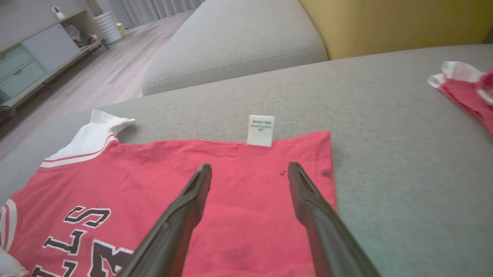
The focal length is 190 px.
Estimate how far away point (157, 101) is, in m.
0.364
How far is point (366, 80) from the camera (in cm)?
25.5
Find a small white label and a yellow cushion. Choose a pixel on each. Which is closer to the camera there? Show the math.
Small white label: pixel (261, 131), depth ~ 20.9 cm
Yellow cushion: pixel (385, 23), depth ~ 36.4 cm
Comparison: 20.9 < 36.4
Answer: small white label
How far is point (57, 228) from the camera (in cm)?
20.2
